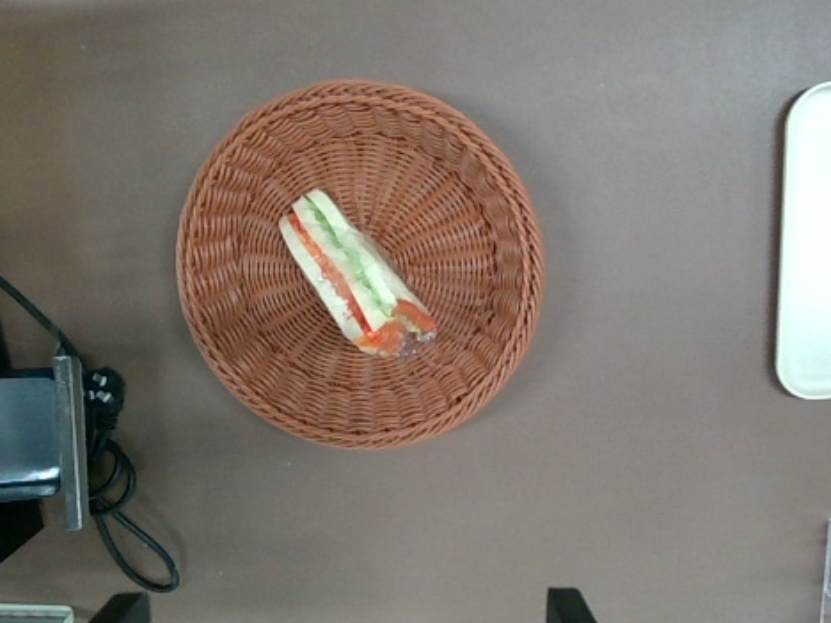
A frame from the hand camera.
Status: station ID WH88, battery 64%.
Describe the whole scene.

A round, brown wicker basket holding a wrapped sandwich sits on a grey-brown surface. A white tray is partly visible on the right, and a metal object with a coiled black cable is on the left. Two dark gripper fingertips show at the bottom edge.

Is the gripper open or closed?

It's open.

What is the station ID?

The station ID is WH88.

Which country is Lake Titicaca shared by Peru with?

Peru shares Lake Titicaca with Bolivia.

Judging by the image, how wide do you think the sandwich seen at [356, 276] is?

0.058 m

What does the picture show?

It shows a wrapped sandwich in a round wicker basket, seen from above, with a white tray and a black cable nearby.

